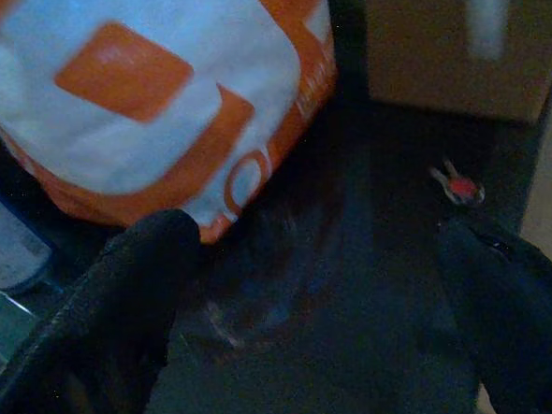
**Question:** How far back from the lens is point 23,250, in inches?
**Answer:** 13.5 in

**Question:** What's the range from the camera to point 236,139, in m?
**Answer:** 0.283 m

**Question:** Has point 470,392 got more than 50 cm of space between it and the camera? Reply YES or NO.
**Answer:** NO

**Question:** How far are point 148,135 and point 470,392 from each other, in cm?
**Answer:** 26.1 cm

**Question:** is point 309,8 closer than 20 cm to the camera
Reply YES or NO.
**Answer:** NO

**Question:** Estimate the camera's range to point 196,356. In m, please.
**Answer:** 0.292 m

